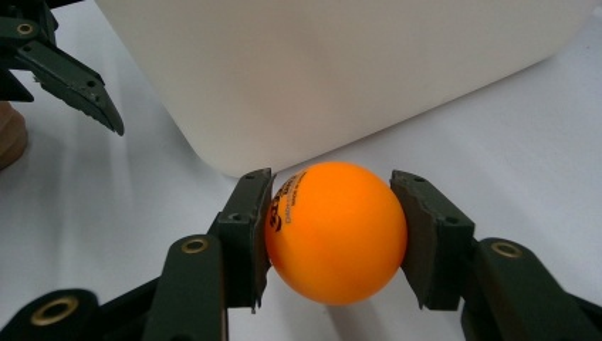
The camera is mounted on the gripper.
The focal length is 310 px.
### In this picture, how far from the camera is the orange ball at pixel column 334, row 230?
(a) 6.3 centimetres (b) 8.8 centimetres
(a)

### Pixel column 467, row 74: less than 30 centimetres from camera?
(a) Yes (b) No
(a)

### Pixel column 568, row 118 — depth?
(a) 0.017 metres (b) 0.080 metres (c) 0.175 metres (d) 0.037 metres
(c)

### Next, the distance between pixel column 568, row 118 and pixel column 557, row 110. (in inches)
0.3 inches.

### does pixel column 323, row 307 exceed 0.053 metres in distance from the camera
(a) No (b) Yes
(b)

